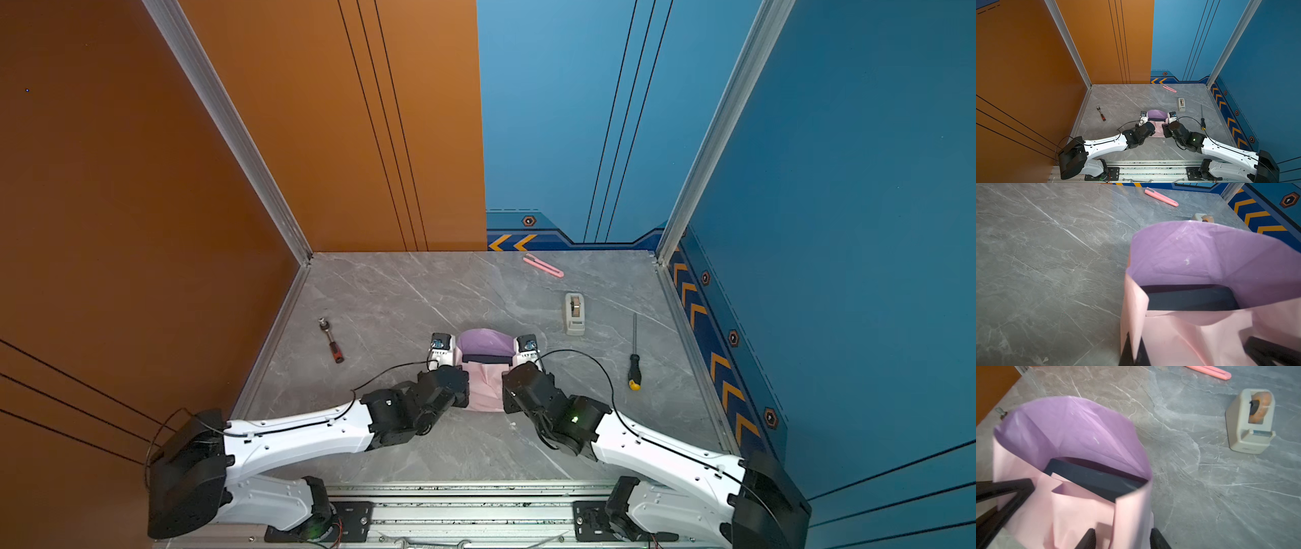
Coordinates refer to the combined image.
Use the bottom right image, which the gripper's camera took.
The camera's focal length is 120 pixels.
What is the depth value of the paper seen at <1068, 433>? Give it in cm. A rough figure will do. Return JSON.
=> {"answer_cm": 14}
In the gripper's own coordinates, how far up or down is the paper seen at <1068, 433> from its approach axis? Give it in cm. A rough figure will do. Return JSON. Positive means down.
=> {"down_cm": -5}
